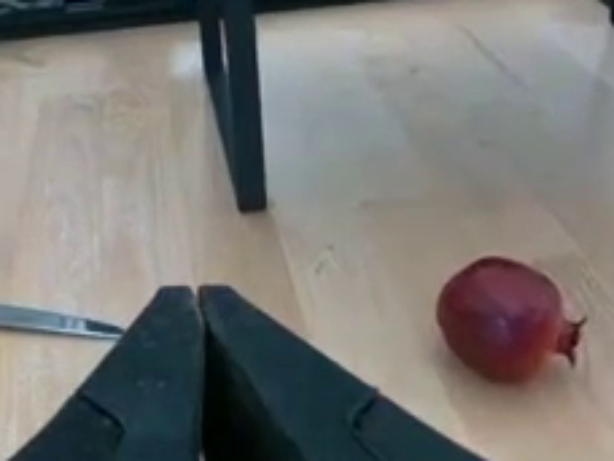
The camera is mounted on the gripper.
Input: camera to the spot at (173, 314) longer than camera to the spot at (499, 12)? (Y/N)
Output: N.
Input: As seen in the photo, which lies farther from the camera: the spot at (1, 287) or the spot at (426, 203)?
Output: spot at (426, 203)
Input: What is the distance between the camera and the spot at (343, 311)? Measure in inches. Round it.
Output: 16
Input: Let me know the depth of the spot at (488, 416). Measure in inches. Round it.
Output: 14
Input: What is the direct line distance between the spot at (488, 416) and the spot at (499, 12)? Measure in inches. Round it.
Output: 18
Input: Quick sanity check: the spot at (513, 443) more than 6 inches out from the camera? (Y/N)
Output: Y.
